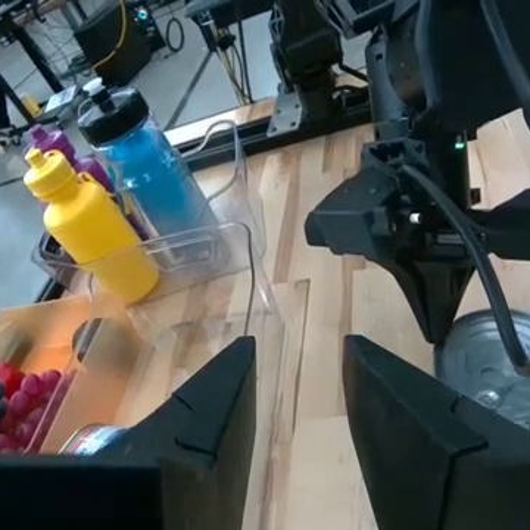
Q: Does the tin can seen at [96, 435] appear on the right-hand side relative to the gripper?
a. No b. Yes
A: a
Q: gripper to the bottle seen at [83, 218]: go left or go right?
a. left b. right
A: a
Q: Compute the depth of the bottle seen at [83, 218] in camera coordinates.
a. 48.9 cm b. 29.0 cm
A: a
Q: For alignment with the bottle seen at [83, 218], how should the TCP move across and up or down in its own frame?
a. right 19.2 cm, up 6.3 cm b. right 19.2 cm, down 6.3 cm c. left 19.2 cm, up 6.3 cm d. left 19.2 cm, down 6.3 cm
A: d
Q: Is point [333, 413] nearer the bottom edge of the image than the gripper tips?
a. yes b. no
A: a
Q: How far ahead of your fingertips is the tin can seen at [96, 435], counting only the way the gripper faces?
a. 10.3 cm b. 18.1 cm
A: b
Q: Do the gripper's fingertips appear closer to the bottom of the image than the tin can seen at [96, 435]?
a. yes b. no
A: b
